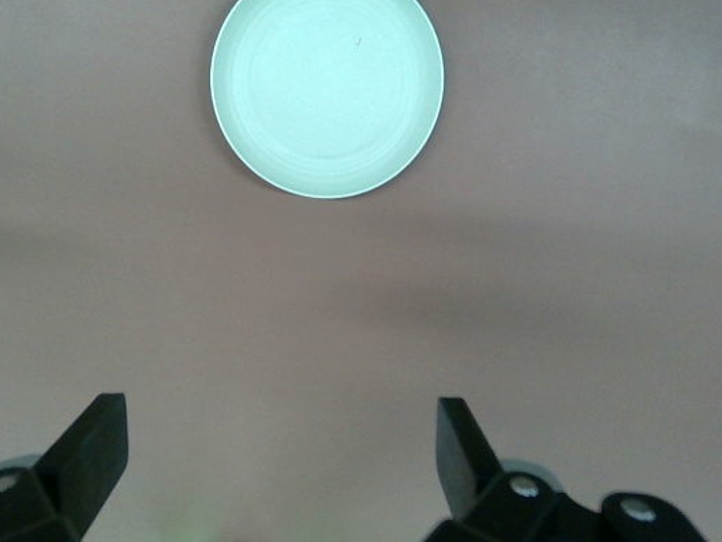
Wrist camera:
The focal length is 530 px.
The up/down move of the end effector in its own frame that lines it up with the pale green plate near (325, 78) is 0.154m up.
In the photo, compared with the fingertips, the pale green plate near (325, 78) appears higher.
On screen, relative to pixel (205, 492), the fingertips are higher.
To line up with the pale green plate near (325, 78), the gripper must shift right.
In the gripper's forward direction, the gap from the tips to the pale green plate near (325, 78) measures 0.383m.
